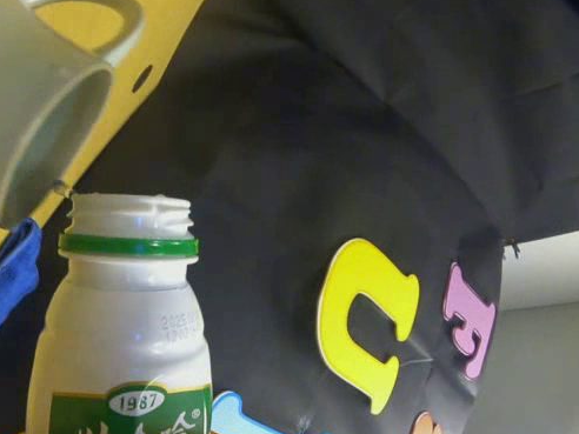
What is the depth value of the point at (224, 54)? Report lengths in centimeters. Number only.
66.8
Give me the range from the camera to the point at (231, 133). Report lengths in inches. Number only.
26.0
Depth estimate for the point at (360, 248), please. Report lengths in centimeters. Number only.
72.3
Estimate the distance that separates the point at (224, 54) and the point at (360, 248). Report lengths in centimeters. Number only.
48.0
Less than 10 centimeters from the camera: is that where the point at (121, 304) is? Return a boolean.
True
